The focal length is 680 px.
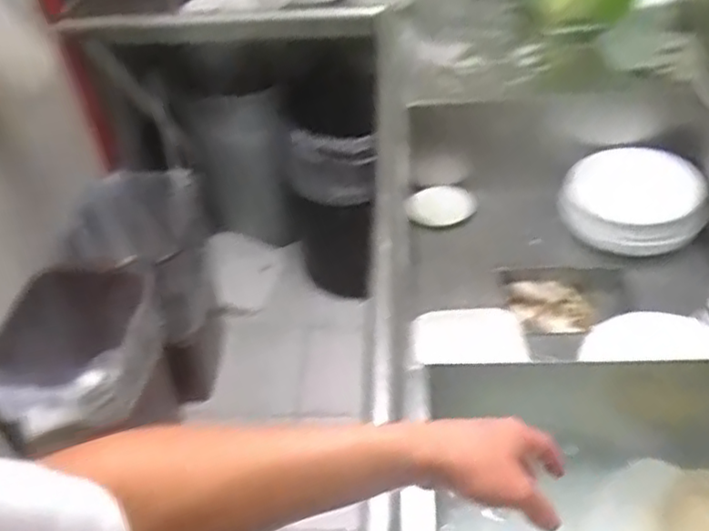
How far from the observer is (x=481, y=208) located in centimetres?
134.0

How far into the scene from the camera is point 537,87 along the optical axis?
1354mm

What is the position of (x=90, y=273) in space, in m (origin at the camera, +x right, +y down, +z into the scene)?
(-0.565, 0.017, 1.460)

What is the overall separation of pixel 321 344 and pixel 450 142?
0.90m

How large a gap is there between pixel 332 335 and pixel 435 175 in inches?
31.46

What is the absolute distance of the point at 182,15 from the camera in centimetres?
166.9

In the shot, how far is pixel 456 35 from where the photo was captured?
5.191ft

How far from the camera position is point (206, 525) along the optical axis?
425mm

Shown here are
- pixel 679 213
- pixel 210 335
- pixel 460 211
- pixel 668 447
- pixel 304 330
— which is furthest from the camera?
pixel 304 330

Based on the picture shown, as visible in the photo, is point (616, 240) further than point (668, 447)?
Yes

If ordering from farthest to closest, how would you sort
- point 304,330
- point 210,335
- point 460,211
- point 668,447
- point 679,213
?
1. point 304,330
2. point 210,335
3. point 460,211
4. point 679,213
5. point 668,447

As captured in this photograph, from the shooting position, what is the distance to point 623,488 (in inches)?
33.03

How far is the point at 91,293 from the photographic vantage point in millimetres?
1470

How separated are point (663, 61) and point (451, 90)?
404mm

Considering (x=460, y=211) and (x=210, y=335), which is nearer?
(x=460, y=211)

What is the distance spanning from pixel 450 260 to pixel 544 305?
7.36 inches

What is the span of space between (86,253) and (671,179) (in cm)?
120.5

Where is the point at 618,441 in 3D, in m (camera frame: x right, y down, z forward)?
(0.321, 0.214, 0.827)

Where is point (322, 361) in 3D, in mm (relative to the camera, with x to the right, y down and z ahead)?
(-98, 296, 2099)

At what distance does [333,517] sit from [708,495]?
0.90m

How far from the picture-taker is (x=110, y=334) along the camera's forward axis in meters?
1.50

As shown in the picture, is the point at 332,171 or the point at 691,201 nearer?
the point at 691,201

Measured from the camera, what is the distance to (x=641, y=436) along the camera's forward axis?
82.1 centimetres
